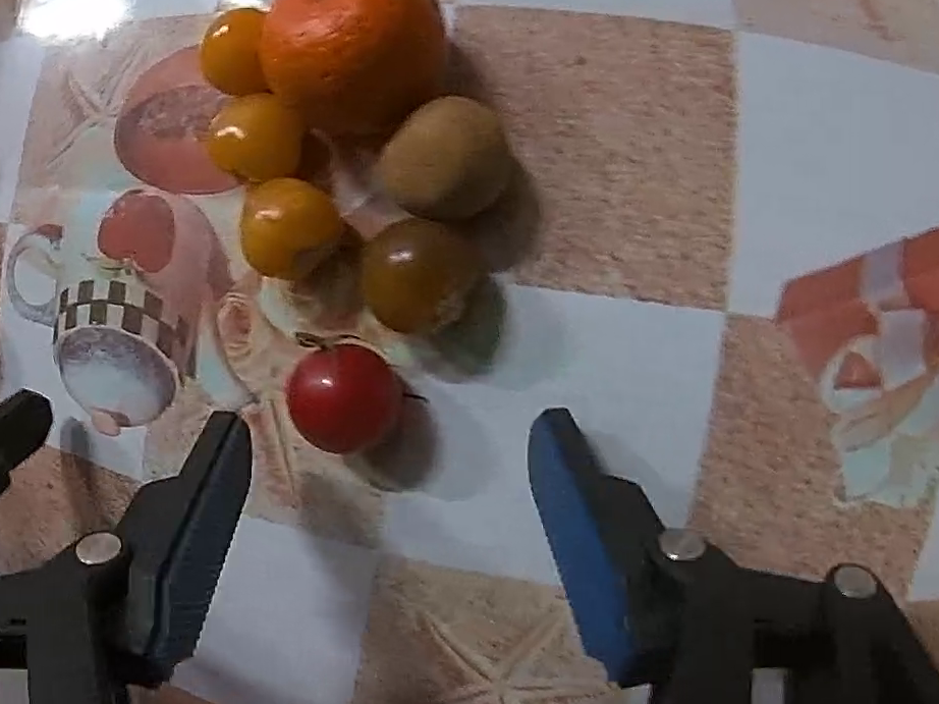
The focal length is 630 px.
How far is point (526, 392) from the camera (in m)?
0.127
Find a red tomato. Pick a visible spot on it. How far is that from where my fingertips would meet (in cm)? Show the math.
Where the fingertips would meet: at (392, 441), depth ≈ 12.9 cm
Red tomato: at (344, 396), depth ≈ 11.7 cm
Forward = object depth − fingertip depth = 11.7 − 12.9 = -1.2 cm
Right of the fingertips ≈ -0.9 cm
Down from the fingertips ≈ -1.2 cm
Distance = √(forward² + right² + down²) = √((-1.2)² + (-0.9)² + (-1.2)²) = 1.9 cm
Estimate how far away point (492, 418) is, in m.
0.128
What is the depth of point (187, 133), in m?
0.155
